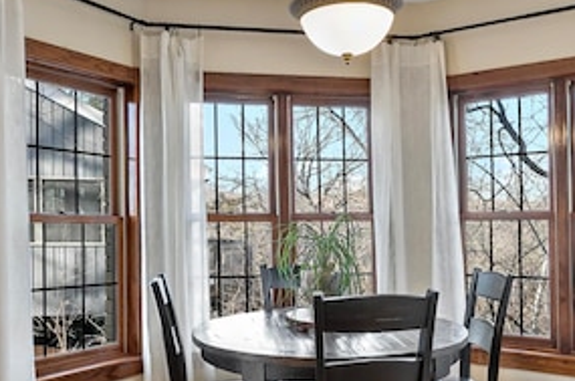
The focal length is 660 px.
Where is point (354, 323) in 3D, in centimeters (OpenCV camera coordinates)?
(23, 46, 222)

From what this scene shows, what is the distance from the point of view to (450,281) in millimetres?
3938

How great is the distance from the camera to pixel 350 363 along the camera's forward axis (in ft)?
7.42

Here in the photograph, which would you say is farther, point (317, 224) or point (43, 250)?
point (317, 224)

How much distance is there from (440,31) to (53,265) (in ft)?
8.83

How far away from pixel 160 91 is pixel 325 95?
106 cm

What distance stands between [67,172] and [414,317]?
2.22m

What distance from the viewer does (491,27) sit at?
4.03 metres

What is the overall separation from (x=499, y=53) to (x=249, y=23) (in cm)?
153

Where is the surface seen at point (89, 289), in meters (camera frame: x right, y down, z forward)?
(-1.12, 0.56, 3.70)

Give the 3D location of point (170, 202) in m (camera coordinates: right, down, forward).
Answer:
(-0.67, 0.07, 3.77)

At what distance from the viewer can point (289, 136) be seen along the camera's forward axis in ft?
13.7

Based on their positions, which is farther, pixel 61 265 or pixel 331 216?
pixel 331 216

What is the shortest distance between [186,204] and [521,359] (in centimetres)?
217

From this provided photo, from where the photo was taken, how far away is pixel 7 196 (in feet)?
9.76

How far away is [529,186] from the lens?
3.98 meters

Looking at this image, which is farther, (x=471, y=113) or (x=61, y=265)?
(x=471, y=113)

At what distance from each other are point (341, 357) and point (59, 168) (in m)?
2.00

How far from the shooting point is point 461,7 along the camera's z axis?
415 centimetres

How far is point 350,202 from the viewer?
430 cm

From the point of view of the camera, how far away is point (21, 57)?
10.2ft
